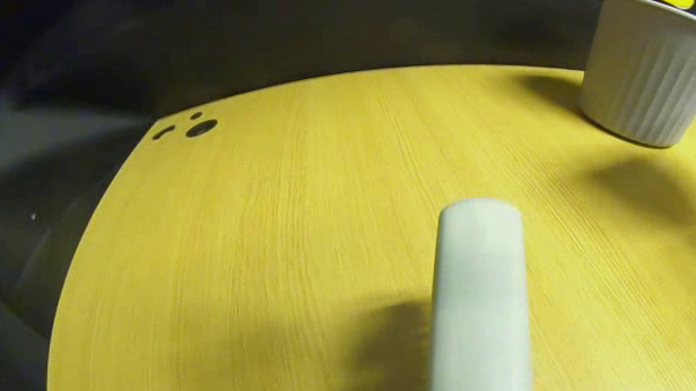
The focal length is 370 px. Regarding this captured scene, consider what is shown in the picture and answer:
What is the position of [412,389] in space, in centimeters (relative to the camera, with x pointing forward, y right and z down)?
(17.6, 3.1, 12.4)

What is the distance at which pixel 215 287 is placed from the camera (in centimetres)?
26.8

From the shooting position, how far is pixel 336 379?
19.2 centimetres

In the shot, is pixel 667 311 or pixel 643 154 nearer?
pixel 667 311

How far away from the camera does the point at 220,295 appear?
26.1cm

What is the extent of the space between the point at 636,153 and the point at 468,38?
0.371 m

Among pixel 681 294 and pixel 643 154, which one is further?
pixel 643 154

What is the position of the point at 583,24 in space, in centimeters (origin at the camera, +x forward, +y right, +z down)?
(48.5, 35.6, -38.4)

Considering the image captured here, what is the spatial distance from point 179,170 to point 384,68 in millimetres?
390

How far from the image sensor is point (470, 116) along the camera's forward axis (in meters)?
0.426

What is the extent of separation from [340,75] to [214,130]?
0.238 m

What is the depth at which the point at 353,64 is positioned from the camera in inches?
24.21

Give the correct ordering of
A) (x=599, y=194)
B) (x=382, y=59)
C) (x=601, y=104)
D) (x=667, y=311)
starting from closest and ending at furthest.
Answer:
(x=667, y=311) < (x=599, y=194) < (x=601, y=104) < (x=382, y=59)

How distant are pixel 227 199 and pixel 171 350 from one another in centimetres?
17.4

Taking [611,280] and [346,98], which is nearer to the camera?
[611,280]

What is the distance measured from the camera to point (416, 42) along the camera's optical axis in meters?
0.586

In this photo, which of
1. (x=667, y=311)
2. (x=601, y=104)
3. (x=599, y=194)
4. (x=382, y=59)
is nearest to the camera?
(x=667, y=311)

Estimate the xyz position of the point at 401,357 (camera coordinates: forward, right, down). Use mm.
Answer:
(194, 28, 109)

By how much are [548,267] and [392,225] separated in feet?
0.416

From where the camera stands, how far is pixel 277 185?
1.186 feet

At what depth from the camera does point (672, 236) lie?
22.8cm

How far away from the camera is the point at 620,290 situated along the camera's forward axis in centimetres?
19.3

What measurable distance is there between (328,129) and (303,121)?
50mm
